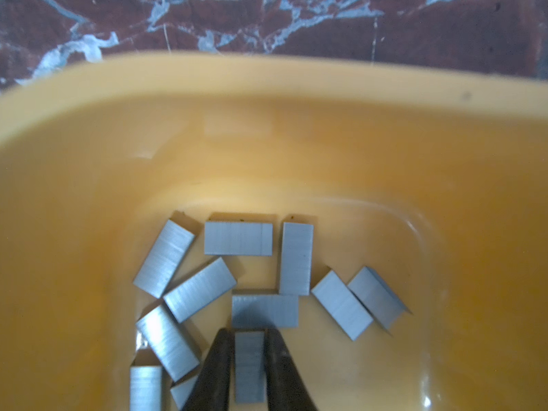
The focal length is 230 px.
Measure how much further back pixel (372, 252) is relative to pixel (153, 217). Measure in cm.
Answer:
2.1
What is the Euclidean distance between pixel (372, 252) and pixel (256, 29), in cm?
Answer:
10.3
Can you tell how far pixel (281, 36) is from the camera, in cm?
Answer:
10.2
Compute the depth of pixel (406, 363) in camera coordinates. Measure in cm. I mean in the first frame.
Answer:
10.9
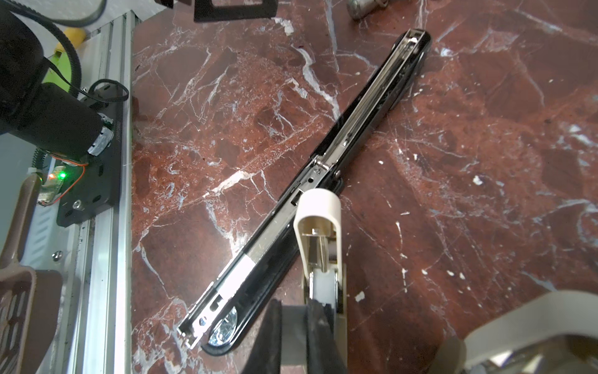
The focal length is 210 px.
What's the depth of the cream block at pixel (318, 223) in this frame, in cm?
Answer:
10.0
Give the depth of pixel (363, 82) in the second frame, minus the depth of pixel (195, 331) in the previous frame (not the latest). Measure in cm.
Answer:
11.6
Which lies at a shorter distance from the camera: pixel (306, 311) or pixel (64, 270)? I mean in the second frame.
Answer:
pixel (306, 311)
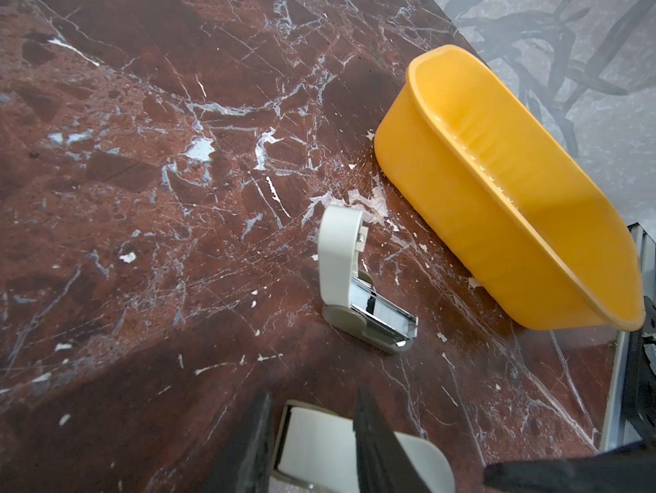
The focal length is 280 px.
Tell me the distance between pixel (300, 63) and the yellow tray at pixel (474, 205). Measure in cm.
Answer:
19.6
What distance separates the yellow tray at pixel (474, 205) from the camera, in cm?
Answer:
20.4
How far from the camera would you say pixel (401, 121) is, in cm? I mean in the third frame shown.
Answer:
21.2
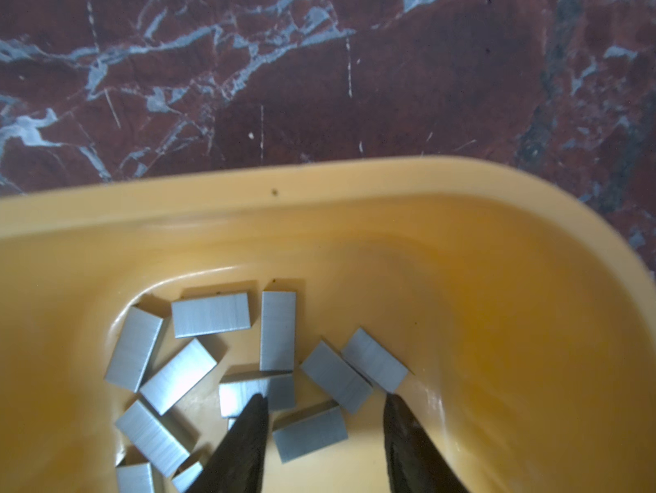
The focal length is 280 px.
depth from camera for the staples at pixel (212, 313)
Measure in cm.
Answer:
10.1
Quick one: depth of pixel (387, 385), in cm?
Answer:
10.7
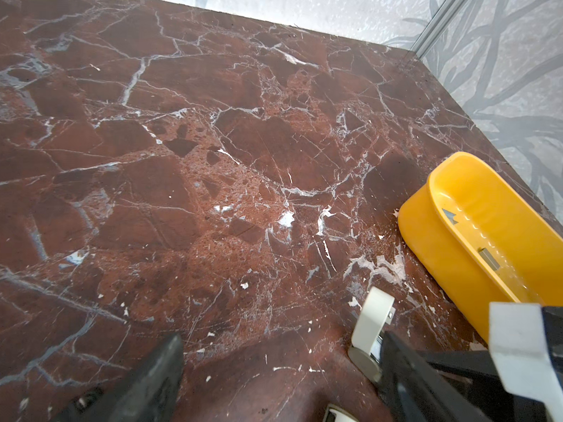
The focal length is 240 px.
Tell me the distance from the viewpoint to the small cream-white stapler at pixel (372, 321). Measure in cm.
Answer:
16.4
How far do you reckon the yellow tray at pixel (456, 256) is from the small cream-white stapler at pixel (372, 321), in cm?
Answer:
13.1
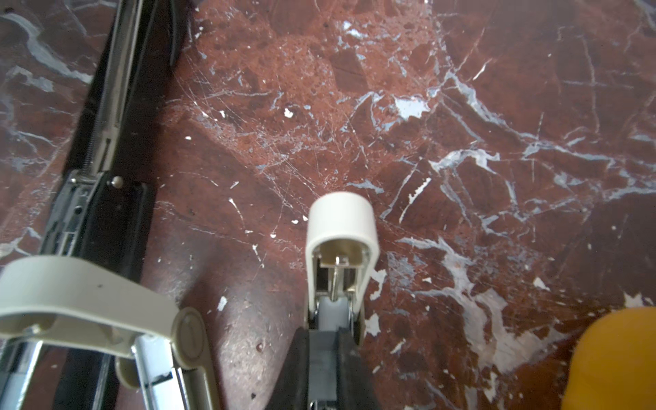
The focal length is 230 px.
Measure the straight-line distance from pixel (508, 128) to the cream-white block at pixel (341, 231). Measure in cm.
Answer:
14.7
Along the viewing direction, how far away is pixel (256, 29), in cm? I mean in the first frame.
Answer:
10.0
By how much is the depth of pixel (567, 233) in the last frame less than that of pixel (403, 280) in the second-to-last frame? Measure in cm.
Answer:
13.0
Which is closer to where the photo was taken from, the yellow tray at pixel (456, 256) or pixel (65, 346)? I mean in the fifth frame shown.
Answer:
pixel (65, 346)
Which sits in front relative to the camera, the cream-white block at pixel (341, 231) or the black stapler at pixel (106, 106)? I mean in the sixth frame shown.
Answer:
cream-white block
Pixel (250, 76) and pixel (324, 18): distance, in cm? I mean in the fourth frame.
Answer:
3.6
